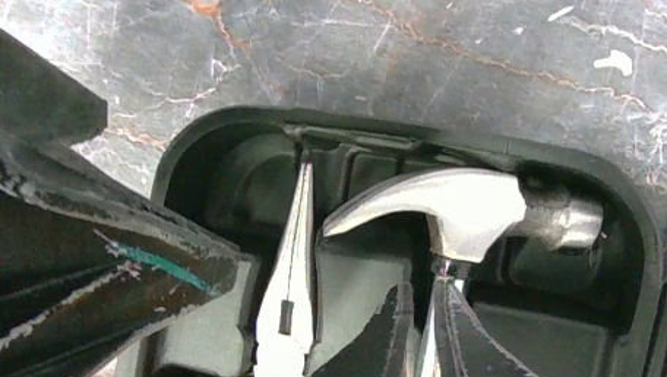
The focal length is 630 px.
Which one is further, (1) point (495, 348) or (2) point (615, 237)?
(2) point (615, 237)

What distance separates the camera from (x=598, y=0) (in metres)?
0.182

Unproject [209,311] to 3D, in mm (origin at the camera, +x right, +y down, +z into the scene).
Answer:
(-36, 37, 194)

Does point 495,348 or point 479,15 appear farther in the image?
point 479,15

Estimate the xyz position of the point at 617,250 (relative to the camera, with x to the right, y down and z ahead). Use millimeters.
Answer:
(80, 17, 168)

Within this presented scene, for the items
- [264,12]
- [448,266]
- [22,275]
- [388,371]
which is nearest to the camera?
[388,371]

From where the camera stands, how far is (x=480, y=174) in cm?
16.1

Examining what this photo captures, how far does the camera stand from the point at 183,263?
144 mm

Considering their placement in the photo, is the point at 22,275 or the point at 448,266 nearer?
the point at 22,275

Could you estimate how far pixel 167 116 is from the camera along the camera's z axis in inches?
8.95

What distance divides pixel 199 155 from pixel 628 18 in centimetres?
13.3

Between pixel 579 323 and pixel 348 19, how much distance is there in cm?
11.8

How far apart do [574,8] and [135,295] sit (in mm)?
144

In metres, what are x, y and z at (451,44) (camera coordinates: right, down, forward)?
(0.037, -0.045, 0.196)

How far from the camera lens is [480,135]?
0.161 meters

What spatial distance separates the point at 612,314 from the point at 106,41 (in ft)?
0.619

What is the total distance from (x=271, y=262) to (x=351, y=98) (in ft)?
0.191

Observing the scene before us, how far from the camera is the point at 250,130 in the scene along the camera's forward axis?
18.9 centimetres

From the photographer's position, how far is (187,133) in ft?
0.614

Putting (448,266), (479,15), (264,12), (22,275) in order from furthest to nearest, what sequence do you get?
(264,12) → (479,15) → (448,266) → (22,275)

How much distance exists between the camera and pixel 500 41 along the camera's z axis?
0.191 meters

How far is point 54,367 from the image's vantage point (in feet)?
0.434

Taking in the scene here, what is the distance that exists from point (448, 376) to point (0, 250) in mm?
76
